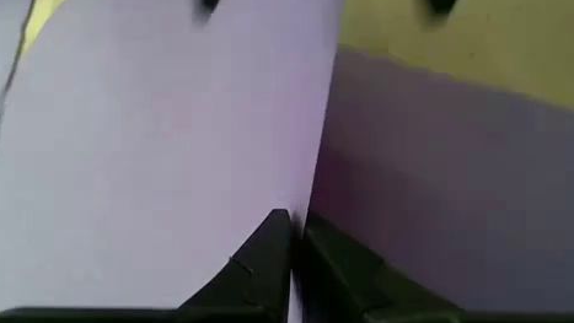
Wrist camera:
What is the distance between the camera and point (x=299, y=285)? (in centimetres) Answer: 9.6
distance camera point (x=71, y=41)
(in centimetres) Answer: 28.8
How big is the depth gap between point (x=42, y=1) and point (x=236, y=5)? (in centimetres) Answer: 8.7
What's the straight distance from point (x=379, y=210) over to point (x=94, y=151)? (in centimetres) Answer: 16.4
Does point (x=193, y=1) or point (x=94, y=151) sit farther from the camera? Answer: point (x=193, y=1)
